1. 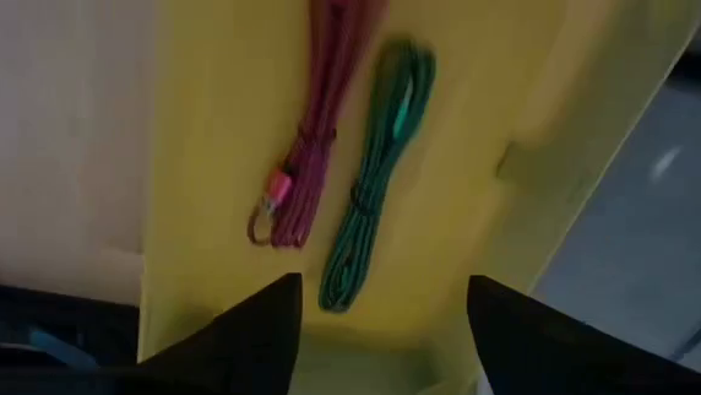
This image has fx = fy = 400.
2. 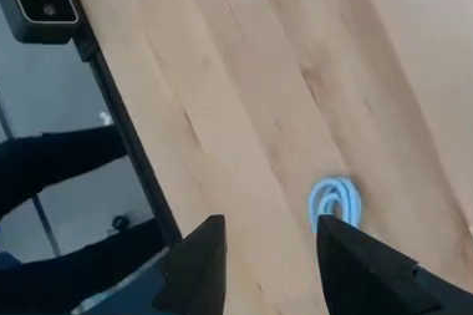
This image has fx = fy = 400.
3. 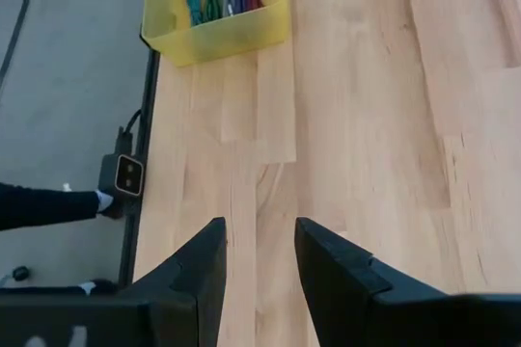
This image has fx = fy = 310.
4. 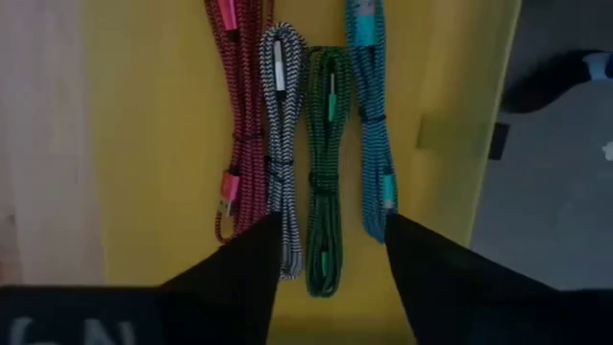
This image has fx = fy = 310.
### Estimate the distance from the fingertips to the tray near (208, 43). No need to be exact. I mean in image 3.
35 centimeters.

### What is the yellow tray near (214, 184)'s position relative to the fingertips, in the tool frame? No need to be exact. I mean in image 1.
Left: 9 centimeters / up: 0 centimeters / forward: 12 centimeters.

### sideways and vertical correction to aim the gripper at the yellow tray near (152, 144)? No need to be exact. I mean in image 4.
Left: 11 centimeters / up: 1 centimeter.

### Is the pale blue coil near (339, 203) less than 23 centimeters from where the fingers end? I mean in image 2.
Yes.

